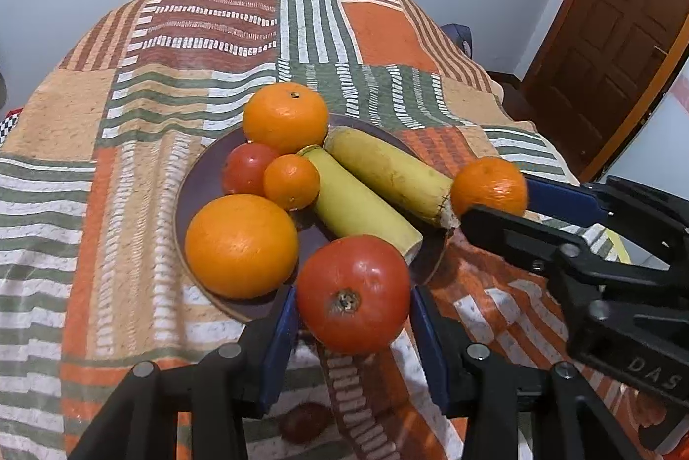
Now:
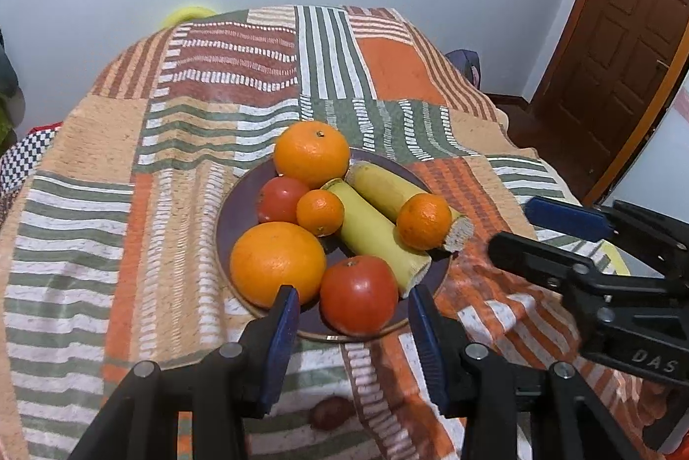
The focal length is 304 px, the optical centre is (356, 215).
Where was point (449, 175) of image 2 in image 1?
[441, 145]
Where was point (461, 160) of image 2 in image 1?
[455, 129]
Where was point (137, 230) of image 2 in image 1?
[97, 210]
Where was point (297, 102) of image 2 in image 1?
[274, 66]
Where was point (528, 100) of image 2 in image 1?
[520, 79]
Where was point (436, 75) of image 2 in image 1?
[427, 42]
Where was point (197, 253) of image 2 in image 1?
[154, 234]
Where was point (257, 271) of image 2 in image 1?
[212, 251]
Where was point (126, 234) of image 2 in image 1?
[86, 215]
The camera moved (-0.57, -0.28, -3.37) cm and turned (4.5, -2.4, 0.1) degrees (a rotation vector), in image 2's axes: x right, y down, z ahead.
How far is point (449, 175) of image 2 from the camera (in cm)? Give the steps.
Match in image 1: (441, 145)
Lens distortion: small
Corrected for the turn = (441, 145) rotated by (-4.5, 2.4, -0.1) degrees = (453, 169)
Disparity in y = 169 - 175 = -6 px, too small to triangulate
Depth by eye ≈ 31.4 cm
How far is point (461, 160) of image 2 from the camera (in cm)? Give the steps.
Match in image 1: (455, 129)
Lens distortion: small
Corrected for the turn = (455, 129) rotated by (-4.5, 2.4, -0.1) degrees = (467, 153)
Disparity in y = 153 - 160 = -7 px, too small to triangulate
Depth by eye ≈ 33.5 cm
